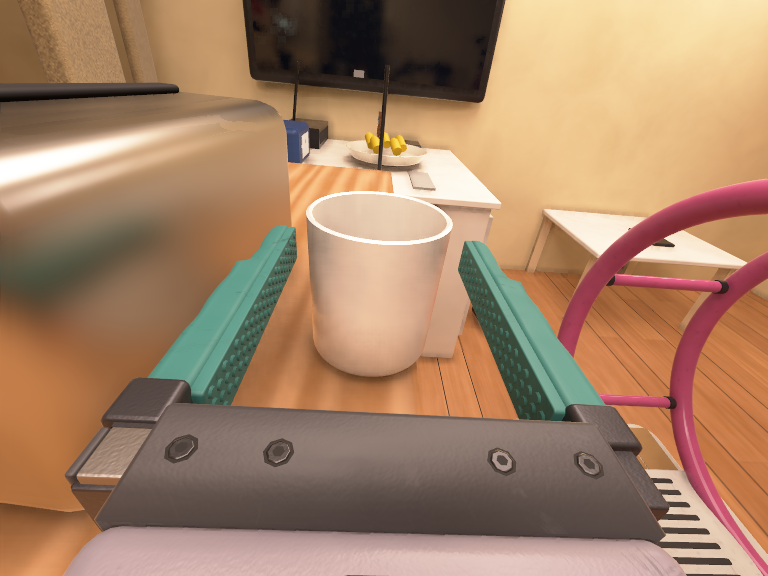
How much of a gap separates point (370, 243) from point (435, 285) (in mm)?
51

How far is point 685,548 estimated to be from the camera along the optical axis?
2.389 feet

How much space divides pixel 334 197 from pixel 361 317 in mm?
77

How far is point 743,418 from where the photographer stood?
1412 millimetres

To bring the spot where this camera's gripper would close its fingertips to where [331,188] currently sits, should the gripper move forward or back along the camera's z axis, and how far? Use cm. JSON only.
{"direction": "forward", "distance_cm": 34.9}

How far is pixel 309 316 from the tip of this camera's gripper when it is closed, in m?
0.101

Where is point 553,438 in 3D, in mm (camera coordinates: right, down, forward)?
(31, 27, 61)

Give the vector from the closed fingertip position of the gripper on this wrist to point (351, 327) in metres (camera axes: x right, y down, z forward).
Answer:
(-0.015, 0.040, 0.010)

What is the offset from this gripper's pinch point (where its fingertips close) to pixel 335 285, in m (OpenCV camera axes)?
(-0.022, 0.018, 0.000)

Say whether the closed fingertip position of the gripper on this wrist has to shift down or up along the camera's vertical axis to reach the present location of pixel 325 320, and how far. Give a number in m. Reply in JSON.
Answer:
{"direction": "down", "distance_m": 0.037}

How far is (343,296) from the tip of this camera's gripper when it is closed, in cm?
3.0

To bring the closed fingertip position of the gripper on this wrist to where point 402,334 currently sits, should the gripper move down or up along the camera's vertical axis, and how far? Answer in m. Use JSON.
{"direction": "down", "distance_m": 0.044}

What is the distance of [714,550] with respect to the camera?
731mm

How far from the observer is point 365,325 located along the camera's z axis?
175 mm

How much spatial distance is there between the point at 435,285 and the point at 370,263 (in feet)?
0.148

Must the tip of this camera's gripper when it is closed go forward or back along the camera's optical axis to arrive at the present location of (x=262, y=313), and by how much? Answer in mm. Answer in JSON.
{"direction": "back", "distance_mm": 53}

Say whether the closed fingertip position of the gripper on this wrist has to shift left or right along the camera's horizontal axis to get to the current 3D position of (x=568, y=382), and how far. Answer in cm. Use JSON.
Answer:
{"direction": "right", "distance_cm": 5.0}

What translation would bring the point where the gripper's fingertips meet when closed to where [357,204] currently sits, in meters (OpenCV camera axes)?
(-0.015, -0.033, 0.046)

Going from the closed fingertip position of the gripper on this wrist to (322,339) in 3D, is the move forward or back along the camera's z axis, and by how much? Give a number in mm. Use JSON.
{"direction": "forward", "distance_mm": 29}

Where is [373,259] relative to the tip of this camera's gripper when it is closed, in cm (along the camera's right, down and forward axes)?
(-0.3, 0.6, -1.4)
